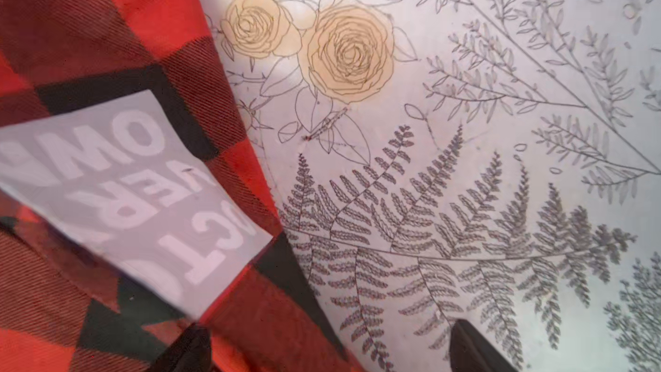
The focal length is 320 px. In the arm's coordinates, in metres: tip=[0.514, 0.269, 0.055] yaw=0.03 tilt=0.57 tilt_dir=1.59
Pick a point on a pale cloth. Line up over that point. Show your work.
Pale cloth: at (519, 130)
Where the gripper would land: (325, 302)
Gap right in the picture ≈ 0.081 m
Gap up in the picture ≈ 0.066 m
Picture right, in the arm's axes = (cos(yaw), sin(yaw)) = (cos(0.03), sin(0.03)) = (1.000, 0.030)
Picture up, in the arm's axes = (-sin(yaw), cos(yaw)) = (-0.030, 1.000)
Move = gap right * picture right + gap up * picture up = 0.081 * (1.000, 0.030) + 0.066 * (-0.030, 1.000) = (0.079, 0.068) m
Target = tip + move = (0.514, 0.269) + (0.079, 0.068) = (0.593, 0.337) m
Distance to move = sqrt(0.079^2 + 0.068^2) = 0.104 m
Lined up before the move (within 0.02 m)? 0.104 >= 0.02, so no
